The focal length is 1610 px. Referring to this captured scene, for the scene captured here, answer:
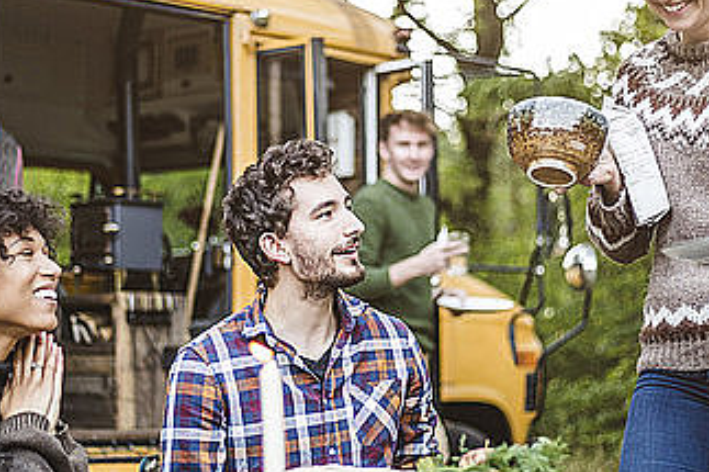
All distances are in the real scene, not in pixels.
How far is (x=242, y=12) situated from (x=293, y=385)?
356cm

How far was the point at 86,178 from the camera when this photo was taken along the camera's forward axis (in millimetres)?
8359

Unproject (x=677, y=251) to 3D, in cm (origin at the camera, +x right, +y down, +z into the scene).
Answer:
(55, 3, 273)

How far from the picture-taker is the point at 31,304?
3.23m

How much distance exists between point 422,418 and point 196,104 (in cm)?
440

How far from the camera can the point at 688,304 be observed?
9.83 ft

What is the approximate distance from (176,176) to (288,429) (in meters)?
4.83

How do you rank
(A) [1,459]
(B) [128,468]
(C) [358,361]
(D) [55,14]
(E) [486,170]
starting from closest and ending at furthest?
(A) [1,459] → (C) [358,361] → (B) [128,468] → (D) [55,14] → (E) [486,170]

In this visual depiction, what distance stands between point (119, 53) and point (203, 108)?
53 cm

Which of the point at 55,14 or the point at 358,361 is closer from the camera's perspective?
the point at 358,361

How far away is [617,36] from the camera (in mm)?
8481

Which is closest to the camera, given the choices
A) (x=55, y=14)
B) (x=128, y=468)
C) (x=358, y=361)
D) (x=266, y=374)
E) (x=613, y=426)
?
(x=266, y=374)

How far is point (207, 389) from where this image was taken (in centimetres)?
320

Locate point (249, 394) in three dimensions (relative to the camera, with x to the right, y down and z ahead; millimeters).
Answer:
(-212, 317, 3233)

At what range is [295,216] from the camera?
3504 millimetres

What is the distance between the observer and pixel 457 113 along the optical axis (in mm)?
11872

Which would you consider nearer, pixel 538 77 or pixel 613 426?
pixel 538 77

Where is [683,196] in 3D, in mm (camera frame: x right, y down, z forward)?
(621, -75, 3045)

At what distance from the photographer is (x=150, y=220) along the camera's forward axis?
674 centimetres

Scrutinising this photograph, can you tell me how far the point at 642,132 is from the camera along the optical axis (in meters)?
3.07

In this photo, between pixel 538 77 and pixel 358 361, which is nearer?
pixel 358 361

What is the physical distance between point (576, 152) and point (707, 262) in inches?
12.9

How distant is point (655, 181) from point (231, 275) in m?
3.60
